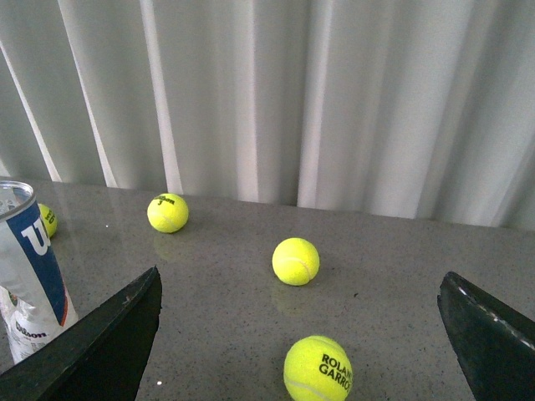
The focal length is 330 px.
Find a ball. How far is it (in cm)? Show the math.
Location: (318, 372)
Opposite edges: (283, 368), (351, 368)
Size in the image = 351 − 283 = 68 px
Actual size ≈ 6.7 cm
Depth = focal length × actual size ÷ size in the image = 330 × 6.7 ÷ 68 = 32.5 cm
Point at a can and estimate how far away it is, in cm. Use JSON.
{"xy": [36, 304], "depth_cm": 27.9}
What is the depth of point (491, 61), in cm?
52.3
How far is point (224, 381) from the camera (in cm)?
35.7
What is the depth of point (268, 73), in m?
0.553
